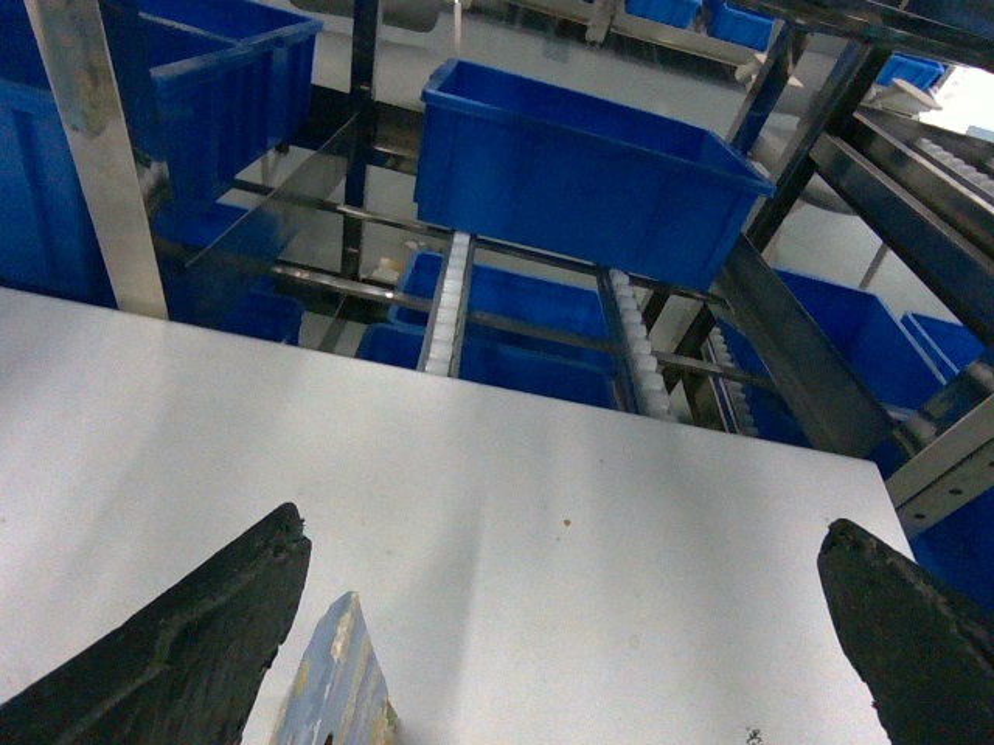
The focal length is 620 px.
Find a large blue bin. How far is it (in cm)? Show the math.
Location: (536, 163)
Opposite edges: (423, 136), (745, 216)
Size in pixels = √((745 − 423)² + (216 − 136)²) = 332 px
True size ≈ 43.3 cm
Depth = focal length × true size / size in pixels = 620 × 43.3 / 332 = 80.9 cm
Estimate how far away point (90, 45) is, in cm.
31.8
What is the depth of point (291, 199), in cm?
74.3
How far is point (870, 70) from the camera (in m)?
0.886
